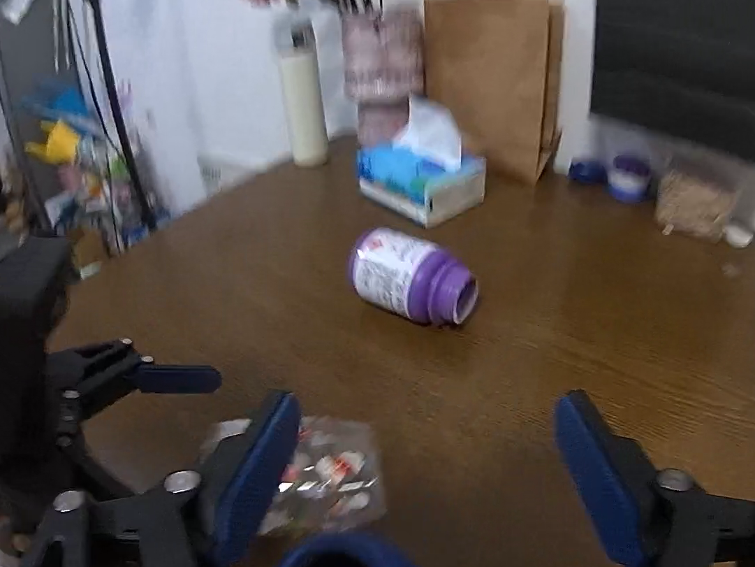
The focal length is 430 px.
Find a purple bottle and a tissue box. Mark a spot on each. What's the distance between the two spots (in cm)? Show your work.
Purple bottle: pixel (413, 279), depth ≈ 33.0 cm
Tissue box: pixel (408, 184), depth ≈ 48.1 cm
Gap across the image ≈ 10.9 cm
Depth gap = 48.1 - 33.0 = 15.1 cm
Straight-line distance = √(gap across the image² + depth gap²) = √(10.9² + 15.1²) = 18.6 cm
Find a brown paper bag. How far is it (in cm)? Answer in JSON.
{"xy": [494, 48], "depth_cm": 52.6}
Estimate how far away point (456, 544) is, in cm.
21.5
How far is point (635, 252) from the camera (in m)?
0.44
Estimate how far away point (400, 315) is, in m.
0.38
